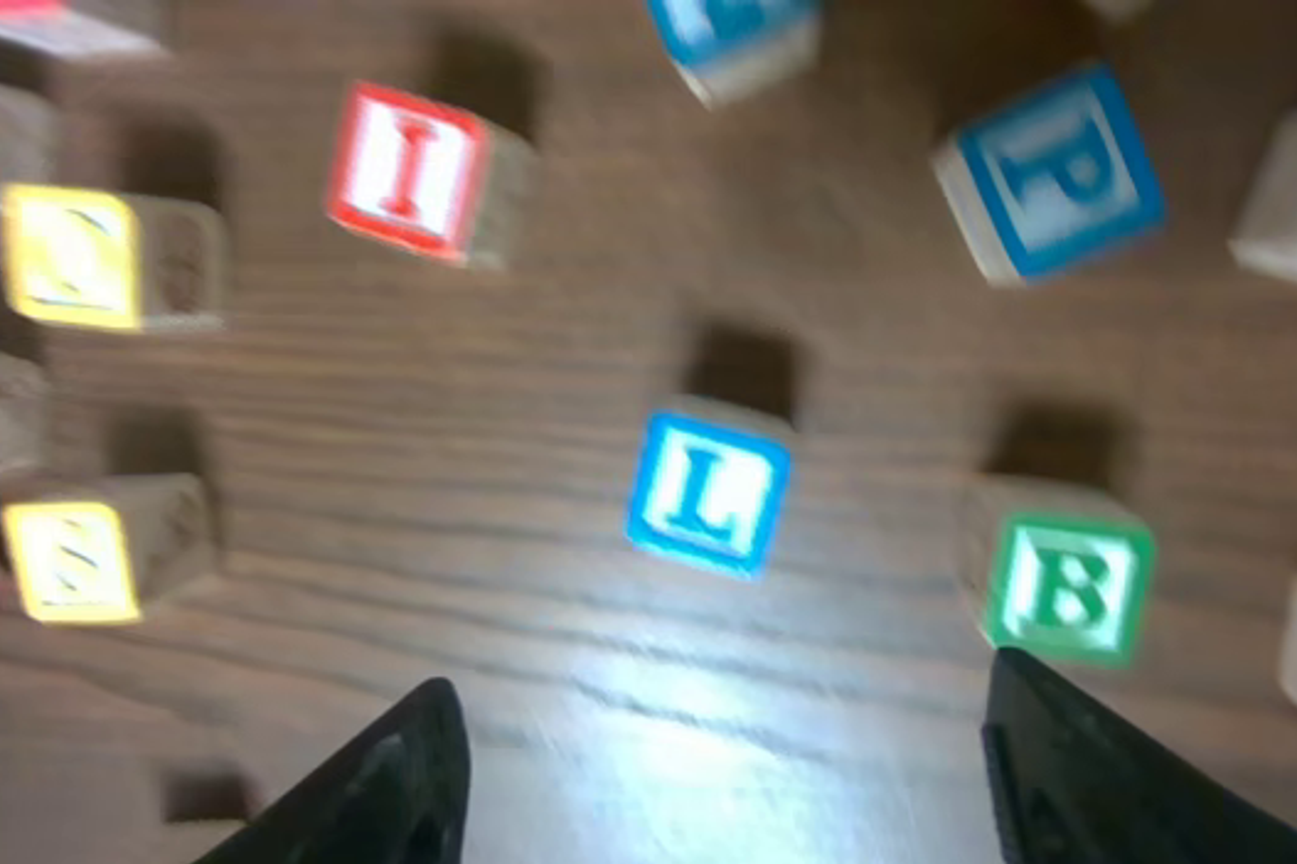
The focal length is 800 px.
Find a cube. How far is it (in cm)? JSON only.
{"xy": [111, 254], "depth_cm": 17.6}
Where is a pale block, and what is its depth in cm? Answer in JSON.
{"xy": [111, 537], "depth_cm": 19.0}
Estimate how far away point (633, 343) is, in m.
0.197
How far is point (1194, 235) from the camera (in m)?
0.177
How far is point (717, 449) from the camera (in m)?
0.168
